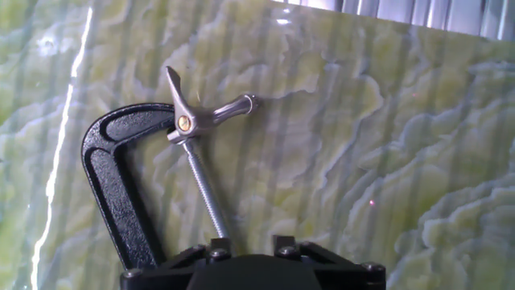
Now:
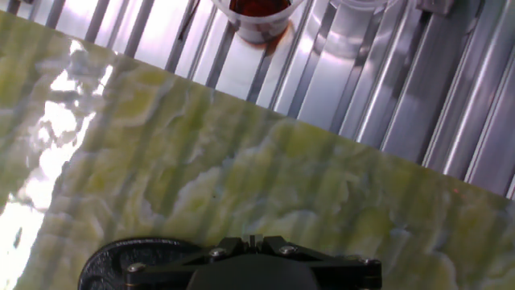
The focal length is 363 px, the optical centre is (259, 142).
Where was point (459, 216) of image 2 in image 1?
[374, 44]
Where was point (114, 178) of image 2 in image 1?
[109, 67]
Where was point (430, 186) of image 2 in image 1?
[349, 26]
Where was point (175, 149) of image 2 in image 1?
[151, 35]
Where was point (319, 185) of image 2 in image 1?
[265, 42]
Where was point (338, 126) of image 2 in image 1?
out of view
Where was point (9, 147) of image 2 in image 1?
[25, 59]
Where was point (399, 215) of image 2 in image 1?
[329, 53]
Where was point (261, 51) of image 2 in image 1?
out of view
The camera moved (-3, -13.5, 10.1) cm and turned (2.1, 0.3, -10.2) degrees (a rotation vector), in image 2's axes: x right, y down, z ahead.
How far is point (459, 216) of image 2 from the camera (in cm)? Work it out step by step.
Same point in image 1: (374, 44)
Lens distortion: small
Corrected for the turn = (374, 44) rotated by (-2.1, -0.3, 10.2) degrees = (385, 80)
Parallax in y = 80 − 216 = -136 px
Pixels from centre = 80 − 142 = -62 px
Depth = (focal length × move down − pixels from centre × move ahead) ÷ parallax = (363 × (-13.5) − (-62) × 10.1) ÷ (-136) = (-4900.5 − (-626.2)) ÷ (-136) = -4274.3 ÷ (-136) = 31.4 cm
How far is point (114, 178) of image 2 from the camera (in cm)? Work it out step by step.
Same point in image 1: (109, 67)
Lens distortion: small
Corrected for the turn = (109, 67) rotated by (-2.1, -0.3, 10.2) degrees = (122, 55)
Parallax in y = 55 − 178 = -123 px
Pixels from centre = 55 − 142 = -87 px
Depth = (focal length × move down − pixels from centre × move ahead) ÷ parallax = (363 × (-13.5) − (-87) × 10.1) ÷ (-123) = (-4900.5 − (-878.7)) ÷ (-123) = -4021.8 ÷ (-123) = 32.7 cm
